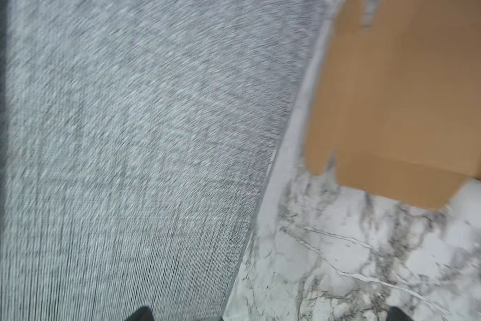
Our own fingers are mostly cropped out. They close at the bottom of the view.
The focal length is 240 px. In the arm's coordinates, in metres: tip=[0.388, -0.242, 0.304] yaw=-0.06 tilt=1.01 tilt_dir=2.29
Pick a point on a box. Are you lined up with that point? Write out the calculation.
Box: pixel (430, 90)
Spot straight below the gripper: (446, 257)
Gap right in the image ≈ 0.007 m, ignoring height (the point only appears left of the landing spot because of the viewpoint)
Gap up in the image ≈ 0.201 m
Image right, in the arm's axes = (cos(yaw), sin(yaw)) = (cos(-0.06), sin(-0.06)) = (0.998, -0.060)
Image up, in the arm's axes = (-sin(yaw), cos(yaw)) = (0.060, 0.998)
Move = gap right × image right + gap up × image up = 0.007 × (0.998, -0.060) + 0.201 × (0.060, 0.998) = (0.019, 0.200) m
Target = tip + move = (0.388, -0.242) + (0.019, 0.200) = (0.407, -0.042) m
Length of the move = √(0.019² + 0.200²) = 0.201 m
Lined up (within 0.02 m)? 0.201 ≥ 0.02, so no
